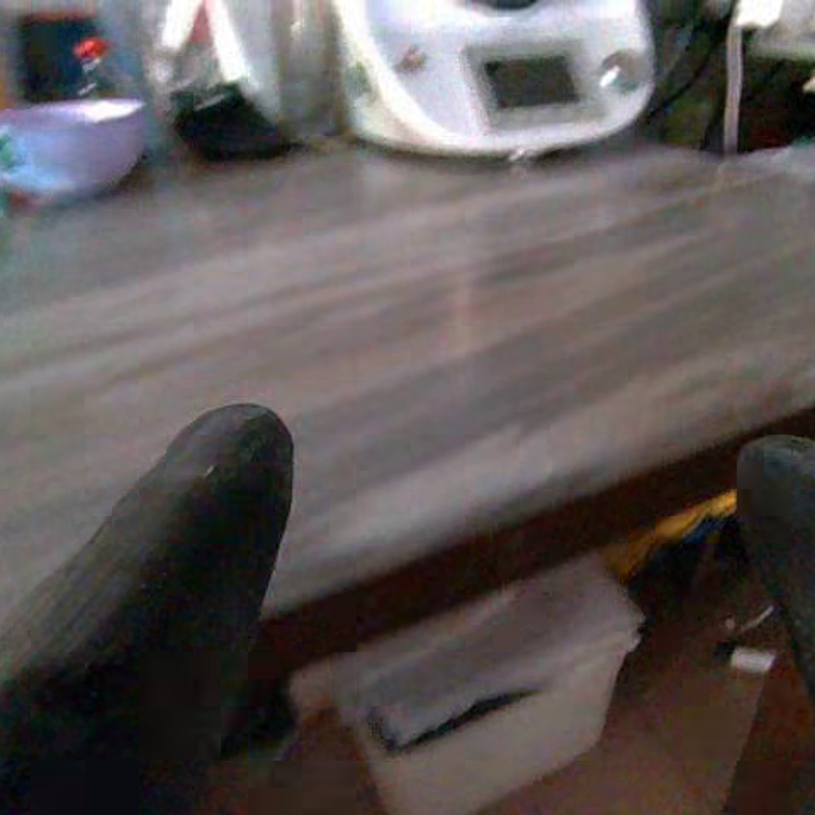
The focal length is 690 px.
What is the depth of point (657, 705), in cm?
94.9
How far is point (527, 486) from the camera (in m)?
0.23
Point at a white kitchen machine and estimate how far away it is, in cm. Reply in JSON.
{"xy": [459, 77], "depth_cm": 59.8}
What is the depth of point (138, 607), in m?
0.06
